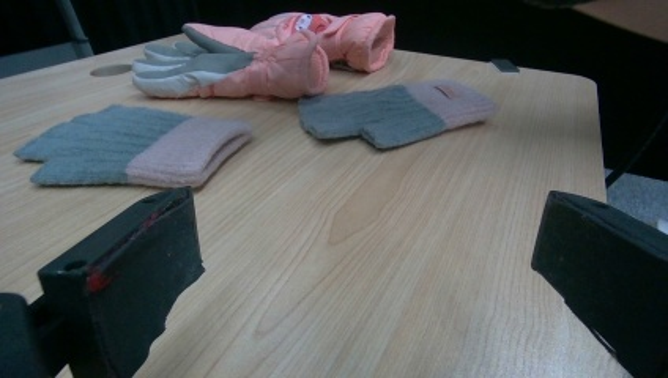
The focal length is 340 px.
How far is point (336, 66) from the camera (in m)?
0.417
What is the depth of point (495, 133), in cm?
28.1
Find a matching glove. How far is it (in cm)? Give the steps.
Location: (397, 114)
Endpoints: (306, 129), (490, 102)
Size in pixels = √((490 − 306)² + (129 − 102)²) = 186 px
Actual size ≈ 15.8 cm
Depth = focal length × actual size ÷ size in pixels = 340 × 15.8 ÷ 186 = 28.9 cm
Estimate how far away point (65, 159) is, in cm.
23.3
